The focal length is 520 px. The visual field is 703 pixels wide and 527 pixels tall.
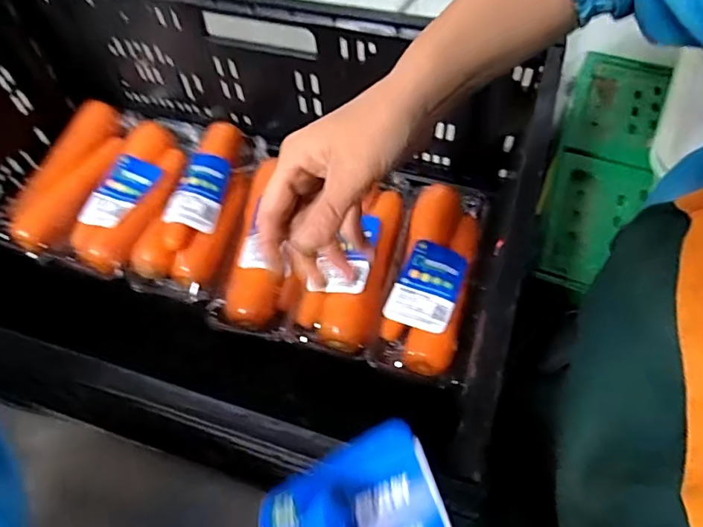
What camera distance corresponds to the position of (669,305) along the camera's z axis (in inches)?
8.80

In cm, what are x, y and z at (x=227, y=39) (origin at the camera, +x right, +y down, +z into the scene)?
(-13.4, -24.2, 56.1)

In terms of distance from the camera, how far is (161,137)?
65.2 centimetres

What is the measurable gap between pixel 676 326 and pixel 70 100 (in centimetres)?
75.4

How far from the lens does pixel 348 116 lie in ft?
0.994

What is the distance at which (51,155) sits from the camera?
0.654 metres

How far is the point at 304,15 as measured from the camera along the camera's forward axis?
507mm

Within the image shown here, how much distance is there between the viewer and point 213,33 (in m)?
0.557

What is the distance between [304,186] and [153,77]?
453mm

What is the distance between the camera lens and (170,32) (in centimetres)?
57.5

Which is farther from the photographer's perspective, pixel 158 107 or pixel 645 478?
pixel 158 107

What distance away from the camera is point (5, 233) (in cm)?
61.6

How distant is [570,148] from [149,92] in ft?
1.814

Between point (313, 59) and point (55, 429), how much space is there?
479mm

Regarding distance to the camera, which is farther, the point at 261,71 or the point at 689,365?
the point at 261,71

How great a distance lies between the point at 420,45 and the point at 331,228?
0.402 feet

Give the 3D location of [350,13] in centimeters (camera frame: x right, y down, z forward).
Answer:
(-0.1, -23.5, 48.8)

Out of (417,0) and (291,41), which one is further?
(417,0)

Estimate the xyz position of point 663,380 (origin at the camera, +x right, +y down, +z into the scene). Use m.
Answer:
(0.129, 0.048, 0.214)

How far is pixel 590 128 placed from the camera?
0.678 meters

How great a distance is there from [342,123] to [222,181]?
332 millimetres

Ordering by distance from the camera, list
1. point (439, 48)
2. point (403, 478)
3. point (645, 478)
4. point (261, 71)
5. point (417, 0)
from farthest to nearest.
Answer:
point (417, 0)
point (261, 71)
point (439, 48)
point (645, 478)
point (403, 478)

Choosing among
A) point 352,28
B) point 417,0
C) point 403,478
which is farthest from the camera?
point 417,0
